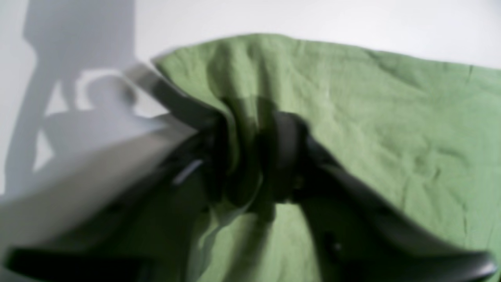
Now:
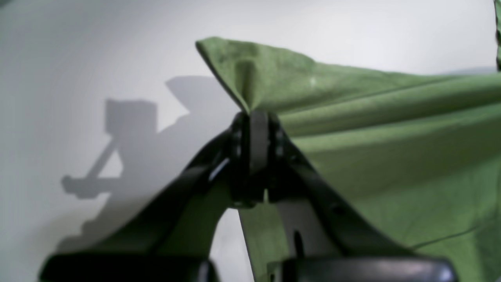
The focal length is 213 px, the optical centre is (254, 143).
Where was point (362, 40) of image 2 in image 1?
[442, 44]
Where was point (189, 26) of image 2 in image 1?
out of view
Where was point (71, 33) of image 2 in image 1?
out of view
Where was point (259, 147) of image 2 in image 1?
moved
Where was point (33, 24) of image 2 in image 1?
out of view
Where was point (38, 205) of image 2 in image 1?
out of view
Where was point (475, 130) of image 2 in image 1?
out of view
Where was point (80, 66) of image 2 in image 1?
out of view
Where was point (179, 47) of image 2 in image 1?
out of view
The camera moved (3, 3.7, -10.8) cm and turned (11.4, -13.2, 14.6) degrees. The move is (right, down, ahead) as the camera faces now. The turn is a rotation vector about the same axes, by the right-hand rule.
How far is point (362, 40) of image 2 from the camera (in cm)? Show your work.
In image 1: (442, 44)
Lens distortion: small
Without the rotation = (442, 44) rotated by (-11.4, 13.2, -14.6) degrees = (490, 19)
Disparity in x = 490 - 362 = 128 px
Pixels from centre = 490 - 254 = 236 px
Depth = (focal length × move right - pixels from centre × move ahead) / disparity = (213 × 3 - 236 × (-10.8)) / 128 = (639 - (-2548.8)) / 128 = 3187.8 / 128 = 24.9 cm
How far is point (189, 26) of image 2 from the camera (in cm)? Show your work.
In image 1: out of view, so can't triangulate
Estimated depth ≈ 22.6 cm
